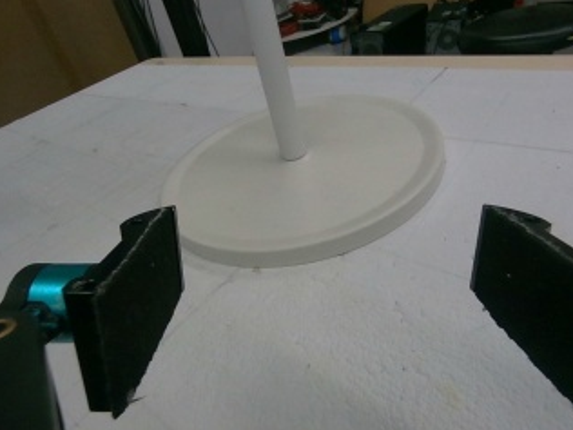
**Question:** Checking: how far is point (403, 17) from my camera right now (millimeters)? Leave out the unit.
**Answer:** 1619

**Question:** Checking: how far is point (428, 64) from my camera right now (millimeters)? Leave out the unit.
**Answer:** 406

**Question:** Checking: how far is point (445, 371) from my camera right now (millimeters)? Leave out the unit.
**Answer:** 151

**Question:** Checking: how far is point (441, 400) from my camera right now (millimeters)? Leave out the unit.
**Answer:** 143

